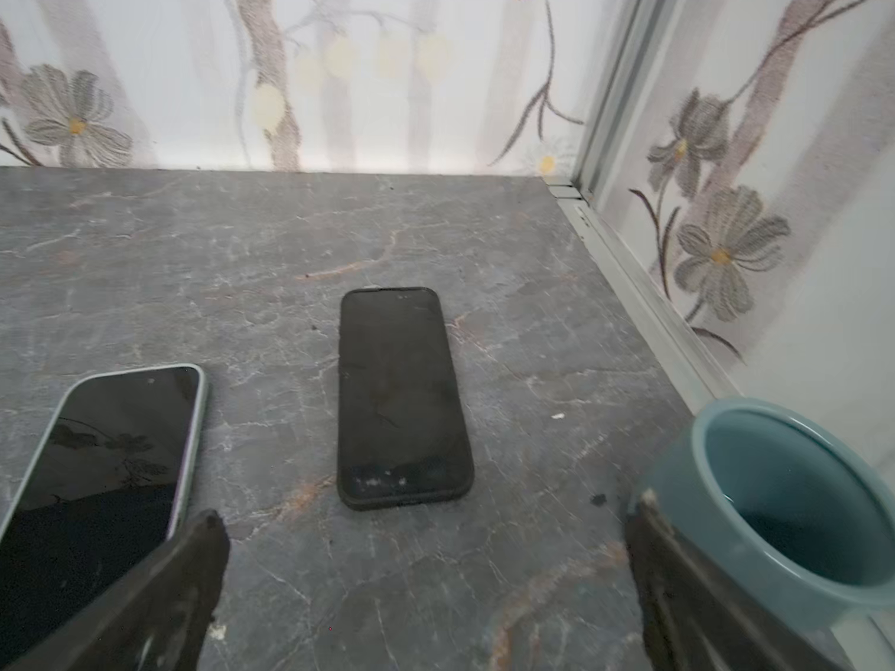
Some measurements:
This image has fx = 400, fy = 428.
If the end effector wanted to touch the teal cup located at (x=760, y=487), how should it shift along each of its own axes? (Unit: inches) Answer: It's 6.3 in right, 2.7 in down and 2.7 in forward in the gripper's frame.
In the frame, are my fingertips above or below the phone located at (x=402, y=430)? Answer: In the frame, the fingertips are below the phone located at (x=402, y=430).
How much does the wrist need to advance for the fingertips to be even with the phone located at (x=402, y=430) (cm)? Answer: About 11.4 cm, forward only.
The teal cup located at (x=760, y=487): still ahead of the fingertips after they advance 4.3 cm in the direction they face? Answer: yes
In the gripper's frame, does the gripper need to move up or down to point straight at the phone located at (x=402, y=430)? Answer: In the tool frame, the vertical direction toward the phone located at (x=402, y=430) is down.
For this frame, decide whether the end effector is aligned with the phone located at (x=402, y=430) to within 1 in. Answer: no
